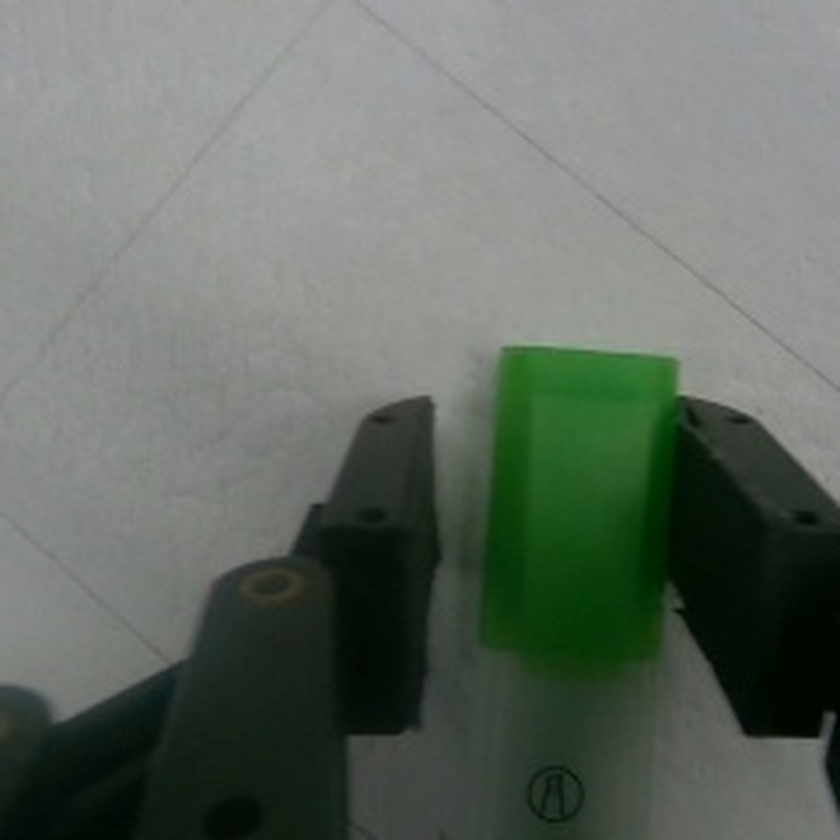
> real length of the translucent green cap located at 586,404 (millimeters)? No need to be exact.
Probably 35 millimeters.
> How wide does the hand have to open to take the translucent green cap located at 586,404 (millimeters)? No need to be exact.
Around 20 millimeters, I'd say.
